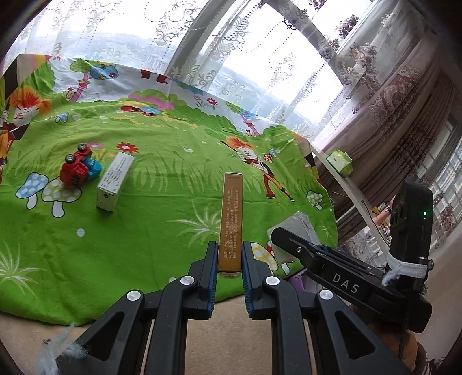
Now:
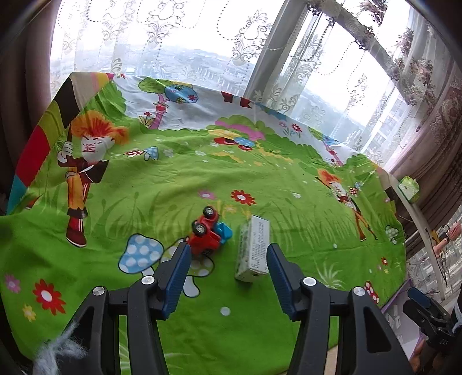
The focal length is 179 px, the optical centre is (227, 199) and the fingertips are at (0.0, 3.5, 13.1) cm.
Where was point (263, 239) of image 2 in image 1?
[121, 168]
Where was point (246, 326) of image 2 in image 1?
[99, 251]
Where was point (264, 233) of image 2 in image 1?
[124, 164]
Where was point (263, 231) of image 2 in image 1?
[124, 162]
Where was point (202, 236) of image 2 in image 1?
[70, 164]
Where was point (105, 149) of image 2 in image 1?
[31, 117]
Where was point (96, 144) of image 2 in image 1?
[24, 113]
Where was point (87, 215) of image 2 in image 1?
[6, 162]
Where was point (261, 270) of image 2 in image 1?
[110, 190]
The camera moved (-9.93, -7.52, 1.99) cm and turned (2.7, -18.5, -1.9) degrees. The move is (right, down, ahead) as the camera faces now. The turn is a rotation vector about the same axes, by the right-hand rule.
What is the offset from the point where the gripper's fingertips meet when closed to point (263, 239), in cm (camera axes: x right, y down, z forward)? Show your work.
In image 1: (121, 168)
Lens distortion: too large to triangulate
Depth by eye: about 19.4 cm
Right of the camera: about 4.0 cm
Down from the camera: about 4.5 cm
Offset = (right, down, depth) - fingertips = (4.0, 4.5, 19.4) - (0.0, 3.5, 13.1) = (4.0, 1.0, 6.3) cm
If I closed now, would that point be between the fingertips? no
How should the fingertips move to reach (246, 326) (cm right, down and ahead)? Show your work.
In image 1: (99, 251)
Lens distortion: too large to triangulate
Depth by eye: about 14.9 cm
Right of the camera: about 1.9 cm
Down from the camera: about 13.1 cm
Offset = (right, down, depth) - fingertips = (1.9, 13.1, 14.9) - (0.0, 3.5, 13.1) = (1.9, 9.6, 1.8) cm
If I closed now, would that point be between the fingertips? no
